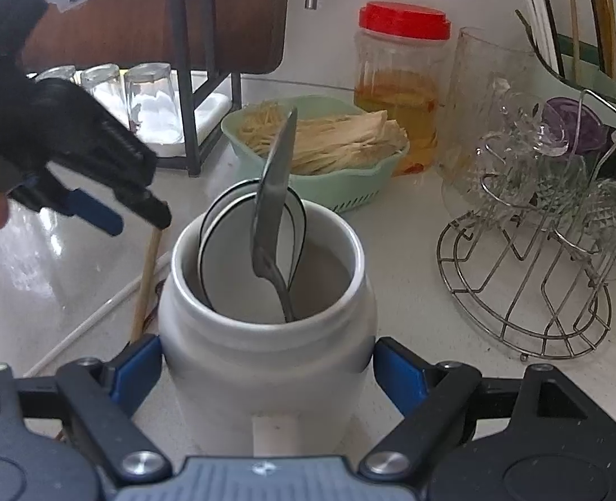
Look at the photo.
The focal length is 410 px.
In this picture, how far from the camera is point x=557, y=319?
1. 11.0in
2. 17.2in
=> 1
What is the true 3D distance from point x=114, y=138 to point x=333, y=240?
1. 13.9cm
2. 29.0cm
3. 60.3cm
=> 1
